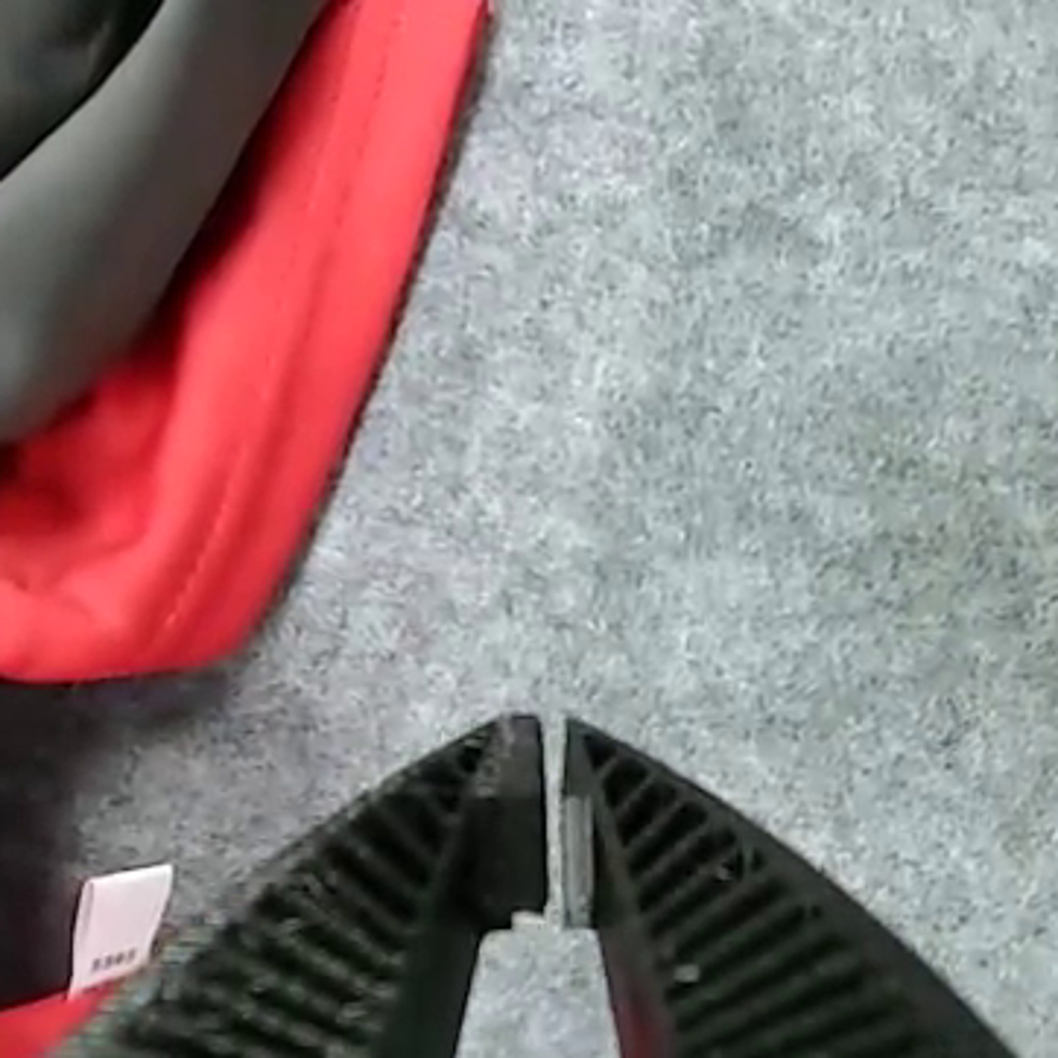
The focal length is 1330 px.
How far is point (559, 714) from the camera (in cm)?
19.1
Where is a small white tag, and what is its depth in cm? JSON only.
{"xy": [118, 913], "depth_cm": 16.6}
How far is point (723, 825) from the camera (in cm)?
11.4
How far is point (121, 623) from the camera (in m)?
0.171
